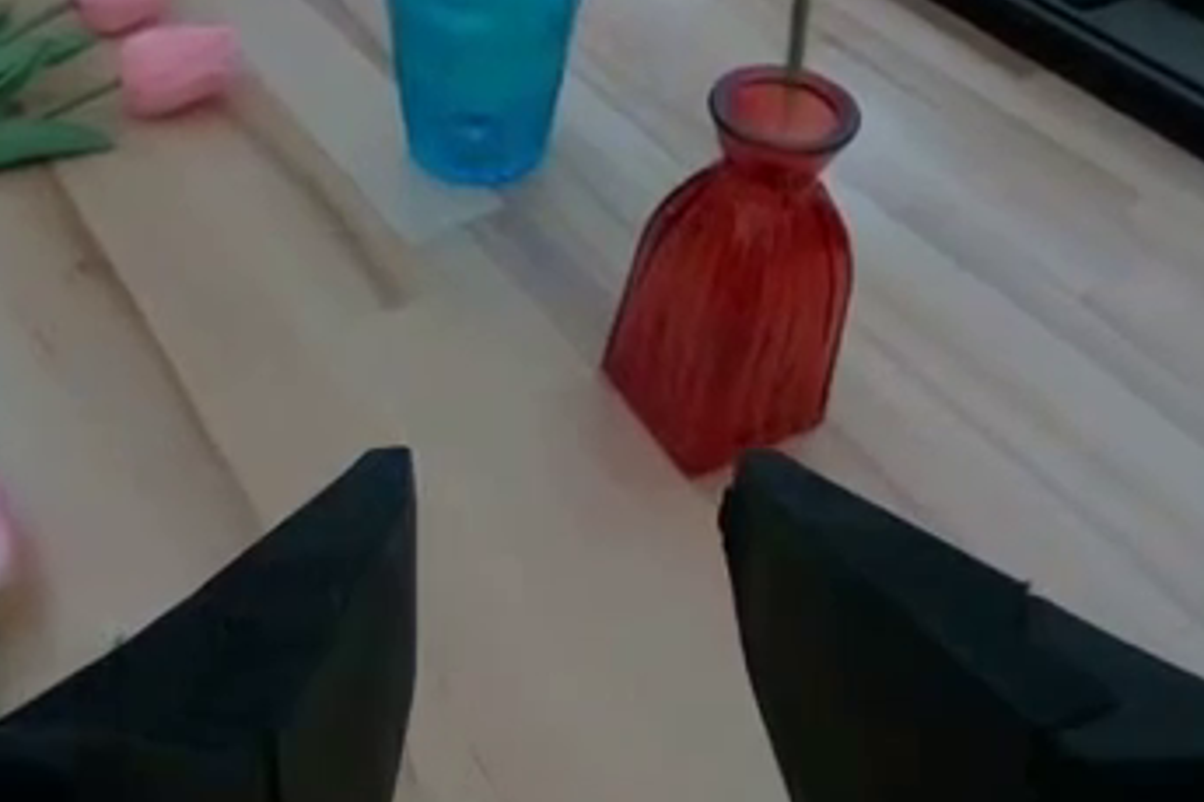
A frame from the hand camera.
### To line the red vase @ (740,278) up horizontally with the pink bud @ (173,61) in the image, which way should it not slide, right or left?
Right

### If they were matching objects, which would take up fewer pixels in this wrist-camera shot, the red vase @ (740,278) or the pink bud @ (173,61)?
The pink bud

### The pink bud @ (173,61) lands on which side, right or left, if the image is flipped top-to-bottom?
Left

